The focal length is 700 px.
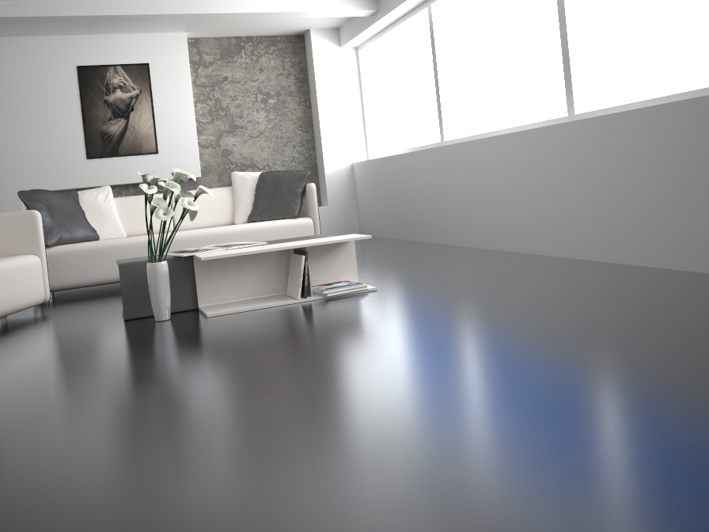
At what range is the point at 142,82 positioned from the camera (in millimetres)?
7464

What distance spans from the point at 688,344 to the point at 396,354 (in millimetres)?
949

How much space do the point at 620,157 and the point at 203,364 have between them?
8.62ft

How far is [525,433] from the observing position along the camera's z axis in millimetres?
1669

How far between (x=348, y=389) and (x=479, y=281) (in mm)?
1961

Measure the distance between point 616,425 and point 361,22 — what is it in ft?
21.4

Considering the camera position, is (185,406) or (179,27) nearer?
(185,406)

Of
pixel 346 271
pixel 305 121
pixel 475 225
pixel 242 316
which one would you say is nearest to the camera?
pixel 242 316

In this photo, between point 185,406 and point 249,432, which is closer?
point 249,432

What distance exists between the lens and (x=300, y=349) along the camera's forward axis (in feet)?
9.00

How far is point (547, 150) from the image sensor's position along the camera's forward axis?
457cm

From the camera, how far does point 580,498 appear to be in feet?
4.37

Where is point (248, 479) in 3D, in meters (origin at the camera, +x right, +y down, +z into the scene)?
(-0.23, 0.46, 1.57)

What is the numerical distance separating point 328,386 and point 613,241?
254 cm

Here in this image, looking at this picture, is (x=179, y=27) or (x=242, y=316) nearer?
(x=242, y=316)

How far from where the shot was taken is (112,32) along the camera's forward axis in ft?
23.9

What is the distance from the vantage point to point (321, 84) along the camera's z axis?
8123mm

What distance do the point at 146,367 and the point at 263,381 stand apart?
23.9 inches

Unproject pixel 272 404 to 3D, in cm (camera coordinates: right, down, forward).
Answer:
(-24, 40, 208)

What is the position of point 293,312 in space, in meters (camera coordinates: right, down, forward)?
(-0.31, 0.23, 3.58)

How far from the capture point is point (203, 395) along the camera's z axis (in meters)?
2.25

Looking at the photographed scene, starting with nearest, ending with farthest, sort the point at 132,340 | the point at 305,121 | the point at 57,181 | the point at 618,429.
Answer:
the point at 618,429
the point at 132,340
the point at 57,181
the point at 305,121

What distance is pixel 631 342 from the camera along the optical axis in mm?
2361
